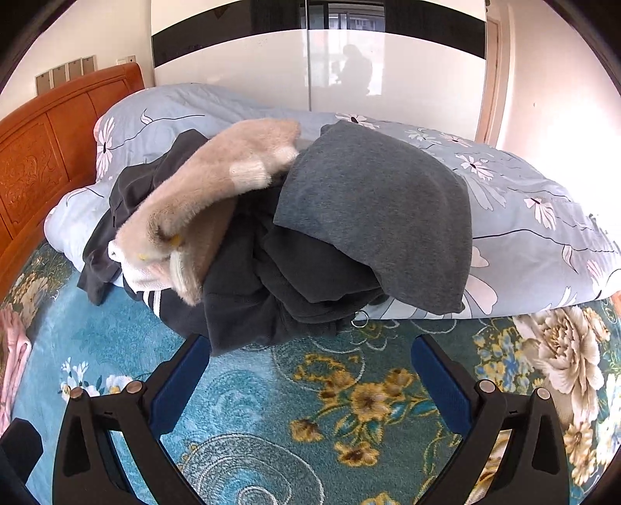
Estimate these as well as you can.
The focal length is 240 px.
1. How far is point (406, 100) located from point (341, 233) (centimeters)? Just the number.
130.1
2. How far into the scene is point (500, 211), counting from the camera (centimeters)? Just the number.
29.9
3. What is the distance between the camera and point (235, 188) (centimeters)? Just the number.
20.7
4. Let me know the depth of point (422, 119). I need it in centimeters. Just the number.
106.7
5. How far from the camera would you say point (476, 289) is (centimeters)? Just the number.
23.3
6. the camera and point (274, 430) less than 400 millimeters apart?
Yes
